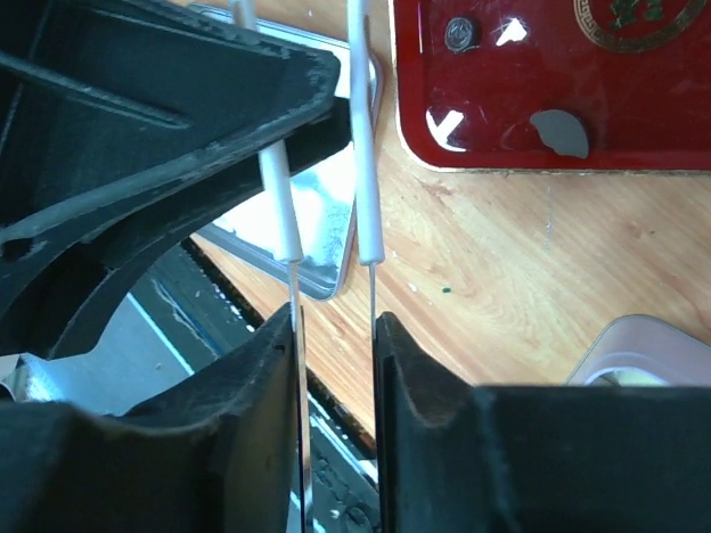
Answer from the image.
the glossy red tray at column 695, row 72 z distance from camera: 21.7 cm.
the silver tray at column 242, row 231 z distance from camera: 41.7 cm.
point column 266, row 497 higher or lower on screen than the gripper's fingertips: Lower.
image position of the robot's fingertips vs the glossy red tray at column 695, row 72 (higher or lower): Lower.
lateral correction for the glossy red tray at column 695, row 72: Right.
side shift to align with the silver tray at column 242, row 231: Left by 9.5 cm.
